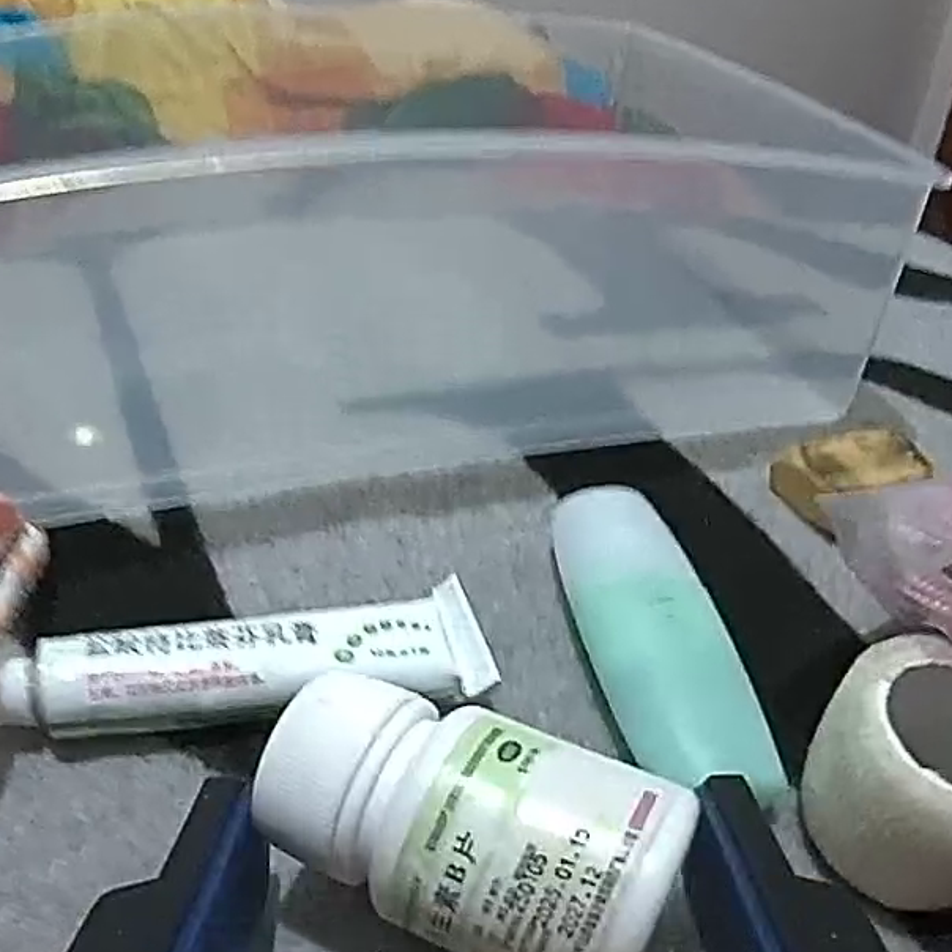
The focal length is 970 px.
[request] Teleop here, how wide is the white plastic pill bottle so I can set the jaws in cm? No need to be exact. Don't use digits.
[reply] three centimetres
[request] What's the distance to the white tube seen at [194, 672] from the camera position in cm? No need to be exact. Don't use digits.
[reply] fourteen centimetres
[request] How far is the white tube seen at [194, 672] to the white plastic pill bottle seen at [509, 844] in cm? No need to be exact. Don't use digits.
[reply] six centimetres
